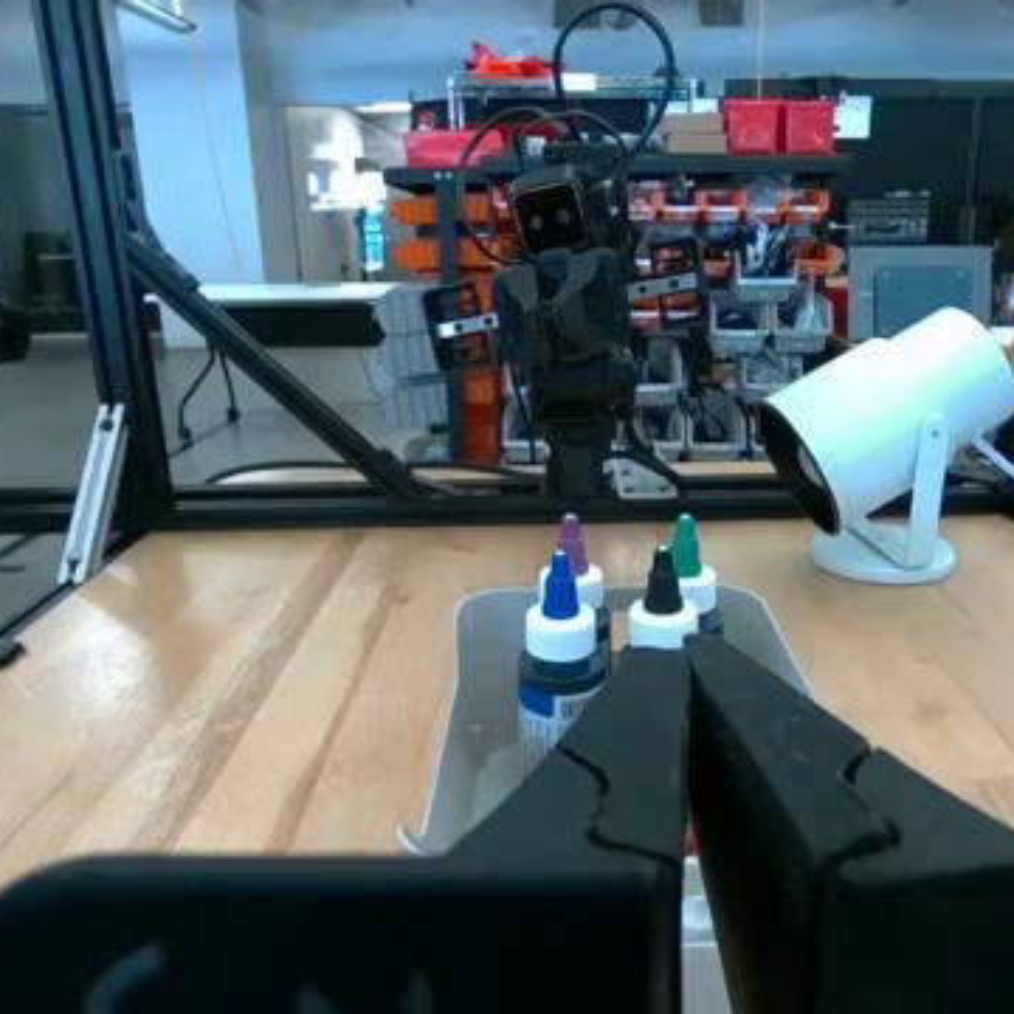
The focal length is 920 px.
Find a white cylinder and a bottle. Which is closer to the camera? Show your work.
White cylinder: at (936, 370), depth ≈ 59.8 cm
Bottle: at (561, 660), depth ≈ 35.2 cm
Comparison: 35.2 < 59.8
Closer to the camera: bottle
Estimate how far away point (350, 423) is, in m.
0.75
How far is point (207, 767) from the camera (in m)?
0.43
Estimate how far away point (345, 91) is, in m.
4.42
